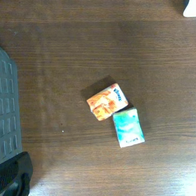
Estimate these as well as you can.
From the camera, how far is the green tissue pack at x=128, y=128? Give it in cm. I'd estimate 37.1 centimeters.
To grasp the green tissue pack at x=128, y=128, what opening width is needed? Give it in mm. It's about 52 millimeters across.
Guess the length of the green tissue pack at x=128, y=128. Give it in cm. 7.6 centimeters.
